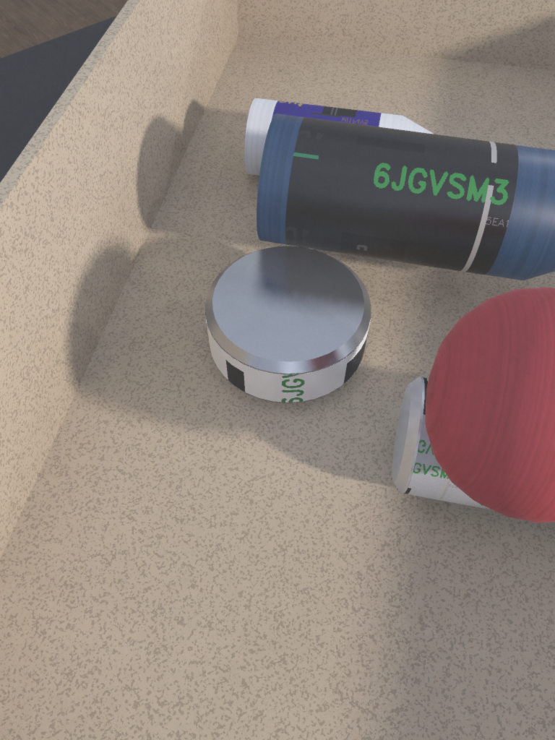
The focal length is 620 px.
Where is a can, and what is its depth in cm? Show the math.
Location: (287, 324)
Endpoints: (207, 324), (369, 324)
Apparent span = 369 - 207 = 162 px
True span ≈ 8.1 cm
Depth = focal length · true span / apparent span = 620 · 8.1 / 162 = 31.0 cm
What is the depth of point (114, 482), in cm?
29.3
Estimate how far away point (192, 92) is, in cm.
42.9
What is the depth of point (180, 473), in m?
0.295
